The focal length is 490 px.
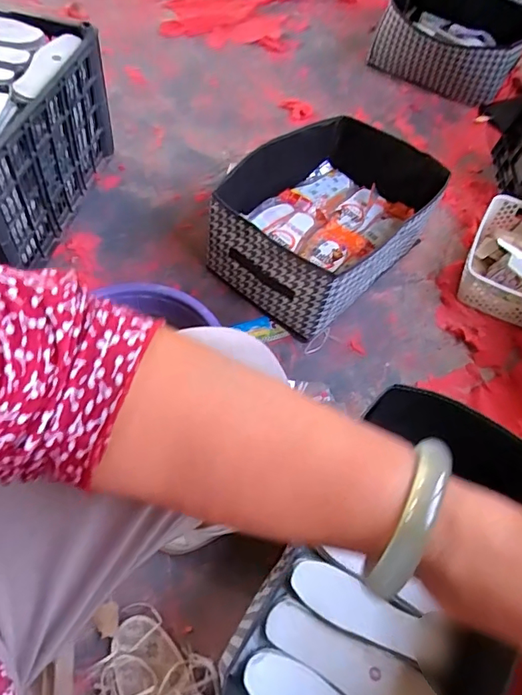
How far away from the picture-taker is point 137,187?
44.36 inches

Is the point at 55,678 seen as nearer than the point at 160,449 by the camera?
No

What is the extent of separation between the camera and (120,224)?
3.544 ft

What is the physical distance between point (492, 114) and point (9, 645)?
1708mm

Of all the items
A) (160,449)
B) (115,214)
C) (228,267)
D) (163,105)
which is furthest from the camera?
(163,105)

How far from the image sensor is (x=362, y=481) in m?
0.211

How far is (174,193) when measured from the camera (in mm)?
1127

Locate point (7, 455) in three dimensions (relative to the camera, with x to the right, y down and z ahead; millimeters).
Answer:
(-116, 50, 225)

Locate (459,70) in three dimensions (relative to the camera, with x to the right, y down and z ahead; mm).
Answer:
(573, -800, 1411)

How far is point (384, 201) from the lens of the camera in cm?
112.6

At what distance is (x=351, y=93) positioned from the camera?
4.767 ft

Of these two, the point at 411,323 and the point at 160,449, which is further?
the point at 411,323

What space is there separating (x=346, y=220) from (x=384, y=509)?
93.8cm

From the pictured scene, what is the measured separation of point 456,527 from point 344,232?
86.8 cm

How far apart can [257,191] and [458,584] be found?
2.953 ft

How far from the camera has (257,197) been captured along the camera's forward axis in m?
1.008

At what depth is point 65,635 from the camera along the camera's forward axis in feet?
1.139

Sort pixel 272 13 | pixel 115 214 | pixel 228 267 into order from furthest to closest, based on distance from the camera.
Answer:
1. pixel 272 13
2. pixel 115 214
3. pixel 228 267

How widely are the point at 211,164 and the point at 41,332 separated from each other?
3.485ft

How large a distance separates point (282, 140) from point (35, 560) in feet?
2.885

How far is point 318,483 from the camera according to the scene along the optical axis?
21.5cm

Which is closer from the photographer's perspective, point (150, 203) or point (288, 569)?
point (288, 569)

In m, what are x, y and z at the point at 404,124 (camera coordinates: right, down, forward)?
(0.418, -0.649, 1.423)
